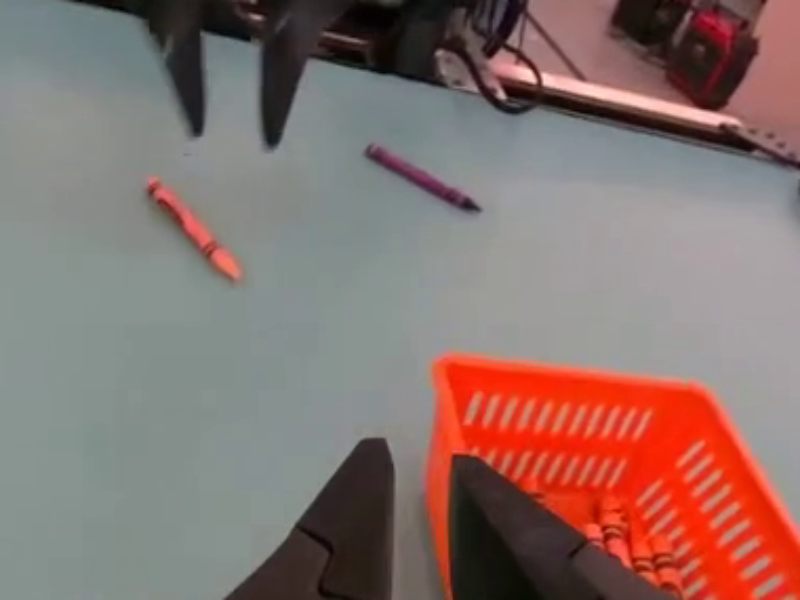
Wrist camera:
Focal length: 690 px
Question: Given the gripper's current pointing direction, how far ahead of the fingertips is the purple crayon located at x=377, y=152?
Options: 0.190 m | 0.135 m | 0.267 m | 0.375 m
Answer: 0.375 m

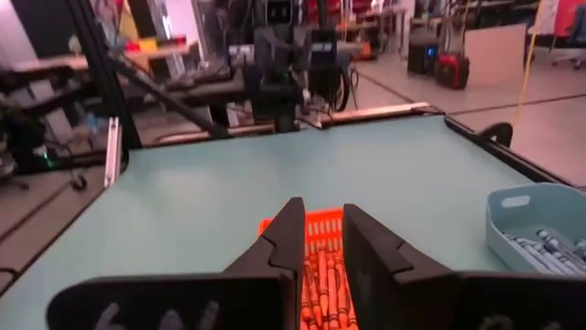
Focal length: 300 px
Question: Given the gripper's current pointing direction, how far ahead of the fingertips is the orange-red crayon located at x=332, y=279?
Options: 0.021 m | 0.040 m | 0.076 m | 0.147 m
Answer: 0.147 m

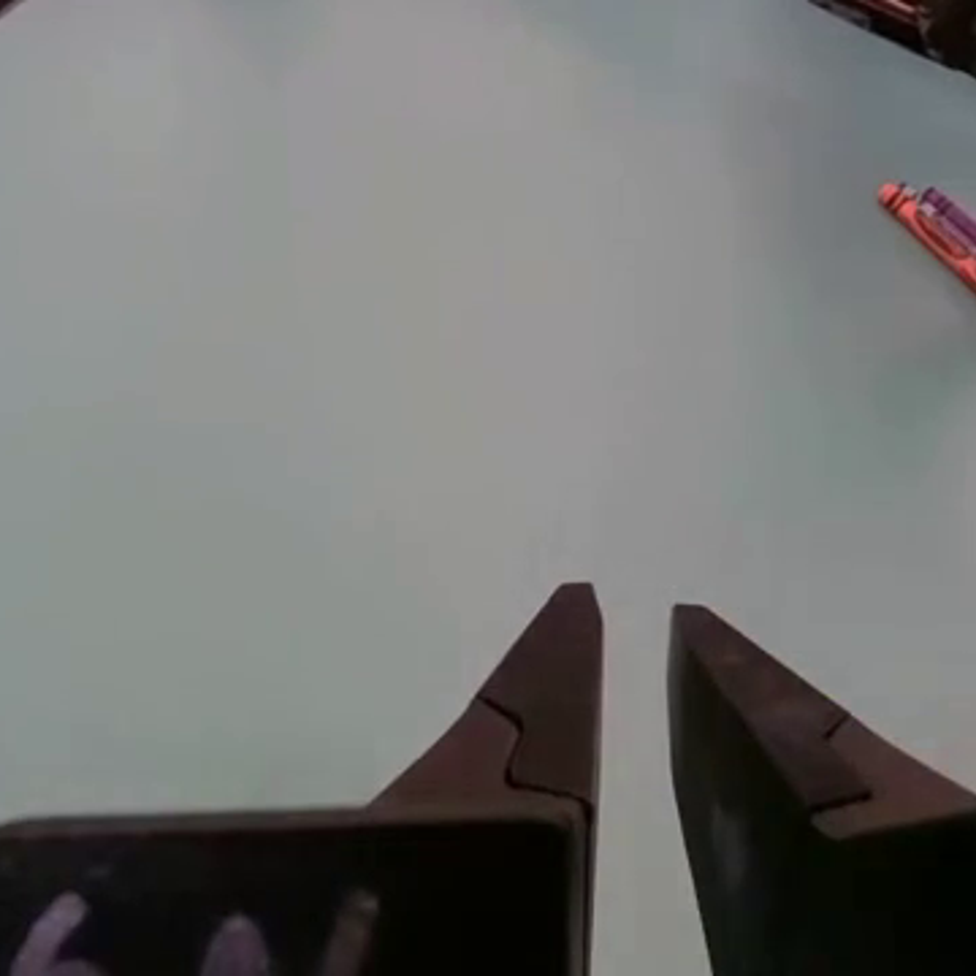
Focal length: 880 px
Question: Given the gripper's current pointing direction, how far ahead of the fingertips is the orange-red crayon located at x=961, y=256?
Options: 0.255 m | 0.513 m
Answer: 0.255 m

